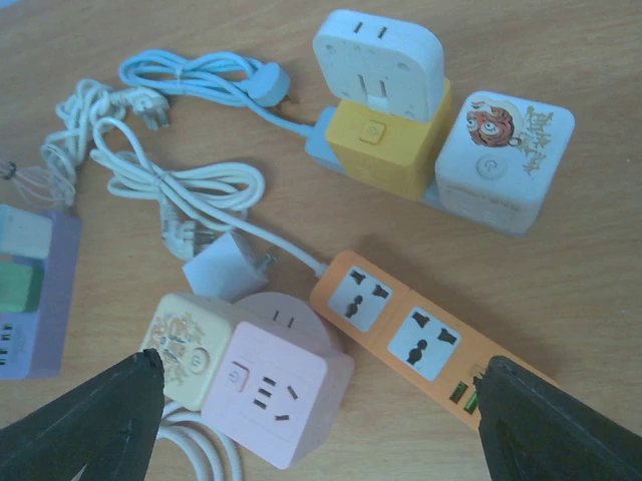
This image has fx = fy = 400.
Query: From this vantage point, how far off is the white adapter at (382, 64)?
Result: around 7.4 inches
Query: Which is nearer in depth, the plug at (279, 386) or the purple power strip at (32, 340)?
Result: the plug
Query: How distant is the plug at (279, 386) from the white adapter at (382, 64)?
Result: around 6.7 inches
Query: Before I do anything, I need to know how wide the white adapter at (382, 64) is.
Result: around 2.7 inches
